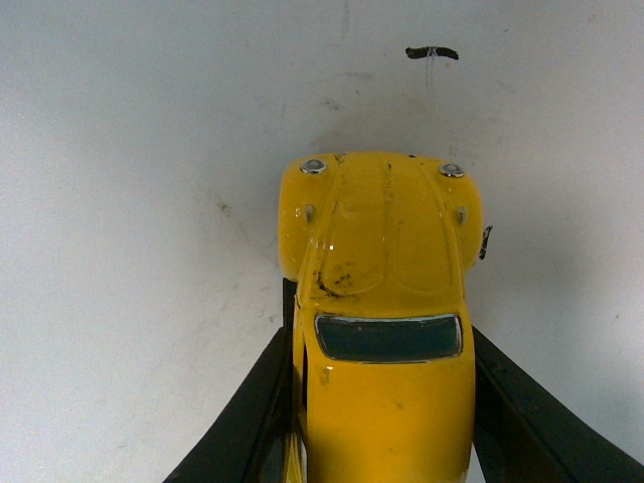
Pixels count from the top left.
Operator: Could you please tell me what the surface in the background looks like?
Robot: It is a plain, pale grey surface with some smudges.
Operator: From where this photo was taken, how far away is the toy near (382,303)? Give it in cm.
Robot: Around 7.5 cm.
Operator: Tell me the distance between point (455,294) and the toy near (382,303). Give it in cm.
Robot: Roughly 1.5 cm.
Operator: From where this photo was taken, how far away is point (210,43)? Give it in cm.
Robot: 9.9 cm from the camera.
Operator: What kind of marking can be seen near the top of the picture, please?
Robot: A short black streak
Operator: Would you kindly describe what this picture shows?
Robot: A yellow toy car, shaped like a classic Beetle, is seen from above between the black fingers of a gripper, over a pale, smudged surface.
